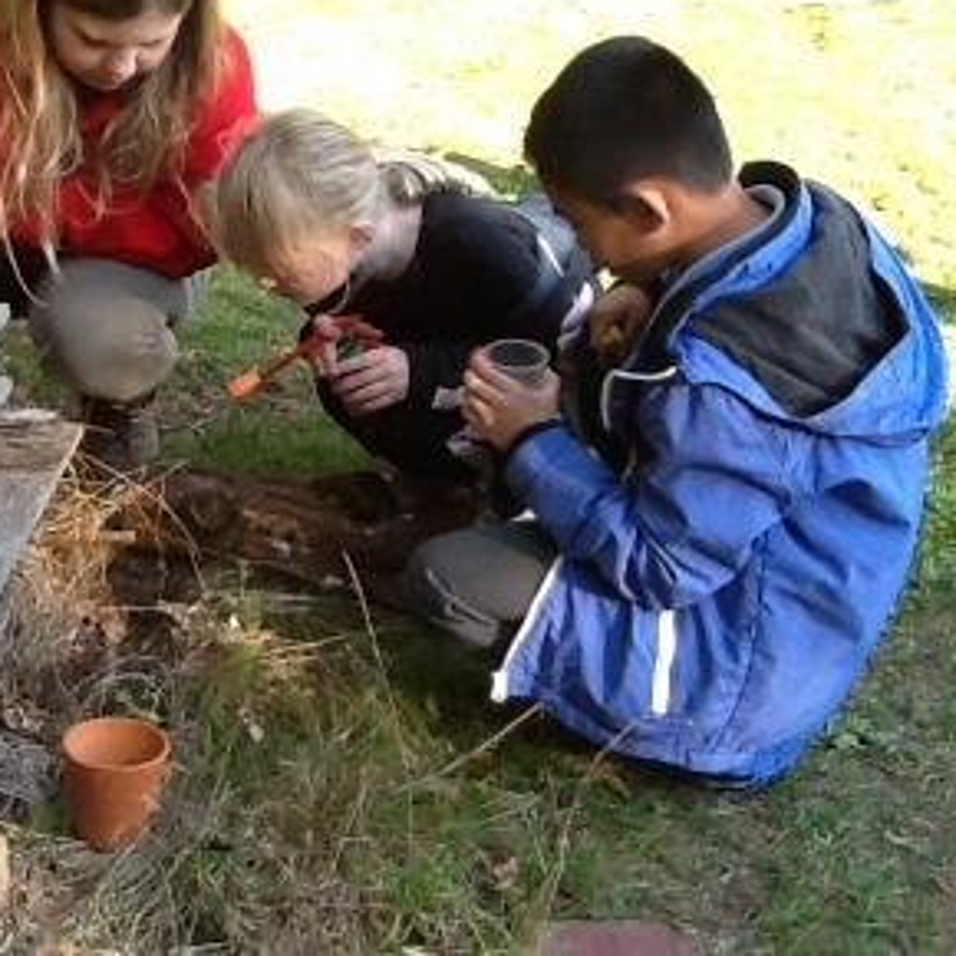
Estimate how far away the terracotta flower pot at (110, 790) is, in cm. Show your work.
Endpoints: (116, 716), (116, 847)
Actual size ≈ 19.0 cm
Apparent size = 847 − 716 = 131 px
Focal length ≈ 1720 px
Distance from the camera = focal length × actual size / apparent size = 1720 × 19.0 / 131 = 249.5 cm
